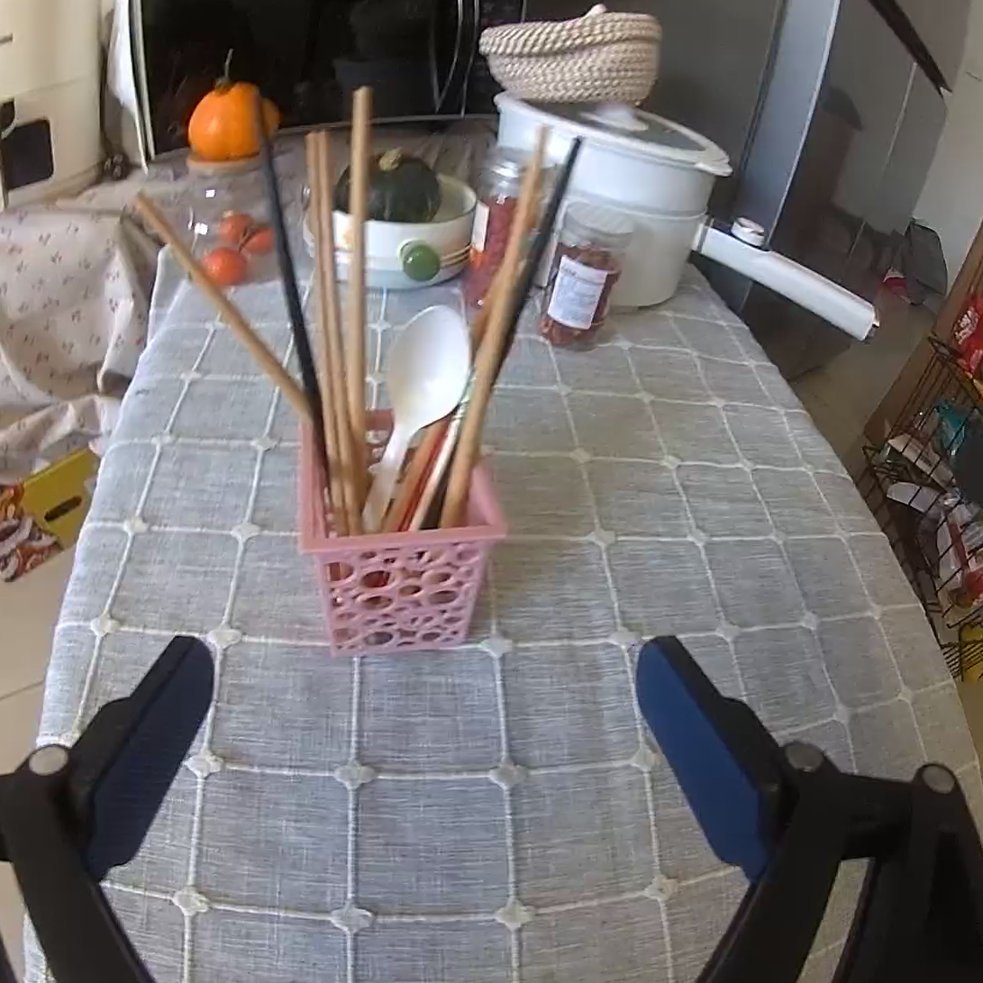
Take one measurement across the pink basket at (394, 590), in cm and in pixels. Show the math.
Actual span ≈ 7.3 cm
Edges: (300, 547), (491, 547)
Span in the image = 491 - 300 = 191 px
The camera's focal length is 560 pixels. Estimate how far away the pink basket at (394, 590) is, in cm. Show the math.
Depth = focal length · actual span / span in the image = 560 · 7.3 / 191 = 21.4 cm
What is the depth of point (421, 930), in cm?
18.2
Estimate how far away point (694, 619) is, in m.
0.293
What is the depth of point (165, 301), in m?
0.486
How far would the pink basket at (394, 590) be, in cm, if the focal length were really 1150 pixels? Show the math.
Depth = focal length · actual span / span in the image = 1150 · 7.3 / 191 = 44.0 cm
